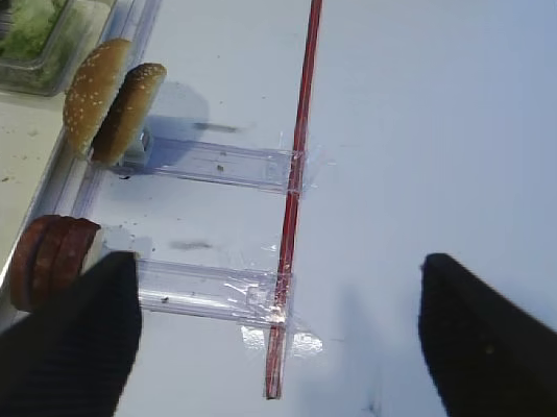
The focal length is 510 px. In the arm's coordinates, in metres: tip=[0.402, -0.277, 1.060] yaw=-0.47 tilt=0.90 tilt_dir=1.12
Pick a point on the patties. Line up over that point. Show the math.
Patties: pixel (48, 260)
Spot straight below the gripper: (287, 392)
Offset right in the image: about -0.149 m
Offset up in the image: about 0.071 m
Image right, in the arm's axes = (cos(yaw), sin(yaw)) = (cos(-0.47), sin(-0.47)) = (0.892, -0.453)
Image up, in the arm's axes = (-sin(yaw), cos(yaw)) = (0.453, 0.892)
Move = offset right * image right + offset up * image up = -0.149 * (0.892, -0.453) + 0.071 * (0.453, 0.892) = (-0.101, 0.131) m
Goal = tip + move = (0.402, -0.277) + (-0.101, 0.131) = (0.301, -0.146) m
Distance to move = sqrt((-0.101)^2 + 0.131^2) = 0.165 m
Lined up before moving (within 0.02 m)? 0.165 >= 0.02, so no
